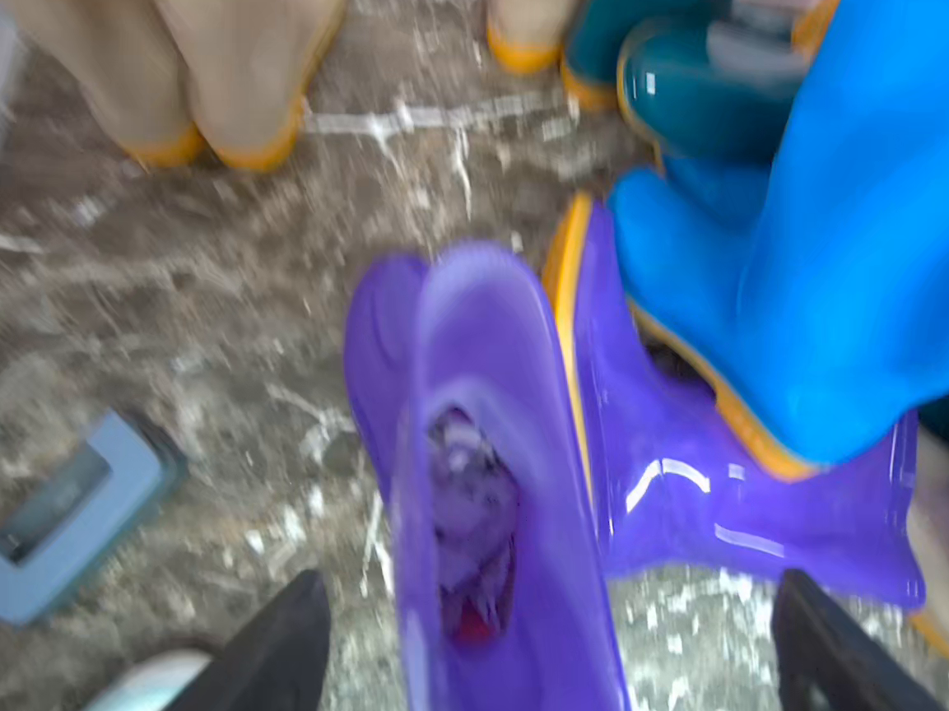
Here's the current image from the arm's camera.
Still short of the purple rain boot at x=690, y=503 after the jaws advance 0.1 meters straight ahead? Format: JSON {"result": true}
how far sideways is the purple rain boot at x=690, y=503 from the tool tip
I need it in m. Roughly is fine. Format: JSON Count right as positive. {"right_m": 0.09}
